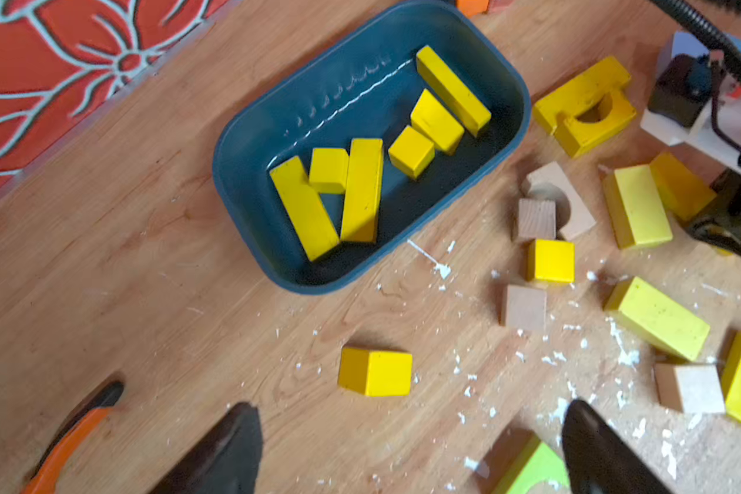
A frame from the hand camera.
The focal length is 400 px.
If the lime-green arch were slid right in the camera's view with the gripper held still, would the two get closer?

no

To drag the yellow cube near (374,370) away from the lime-green arch, should I pull it leftward in the picture?

yes

